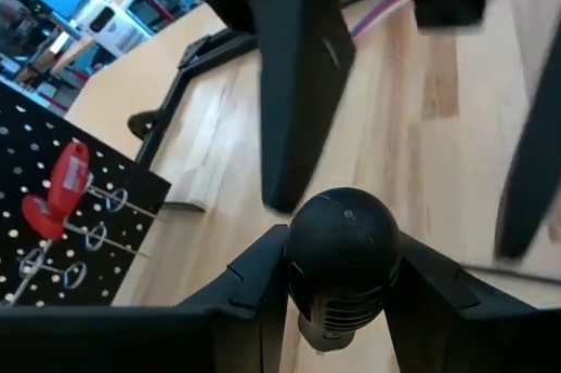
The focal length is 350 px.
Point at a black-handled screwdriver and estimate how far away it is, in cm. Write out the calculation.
Location: (344, 238)
Edge pixels: (288, 276), (399, 260)
Size in the image = √((399 - 288)² + (276 - 260)²) = 112 px
Real size ≈ 2.6 cm
Depth = focal length · real size / size in the image = 350 · 2.6 / 112 = 8.1 cm
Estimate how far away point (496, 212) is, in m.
0.224
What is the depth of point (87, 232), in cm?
36.0
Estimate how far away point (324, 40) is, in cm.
9.9
